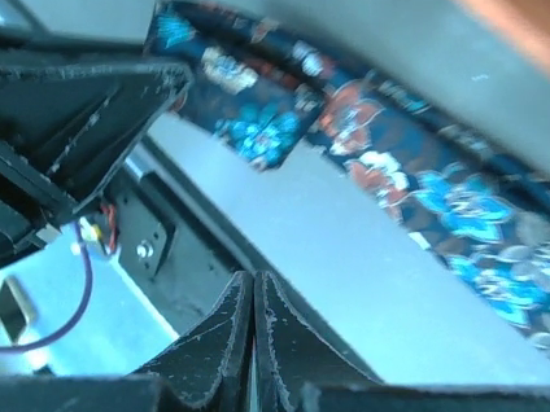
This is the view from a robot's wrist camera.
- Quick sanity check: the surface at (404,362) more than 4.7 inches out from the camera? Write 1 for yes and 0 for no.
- 1
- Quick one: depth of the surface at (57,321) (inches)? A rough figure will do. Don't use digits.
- twenty-six inches
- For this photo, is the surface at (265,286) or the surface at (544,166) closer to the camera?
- the surface at (265,286)
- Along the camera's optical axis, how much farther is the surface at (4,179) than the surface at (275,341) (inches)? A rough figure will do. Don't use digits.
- four inches
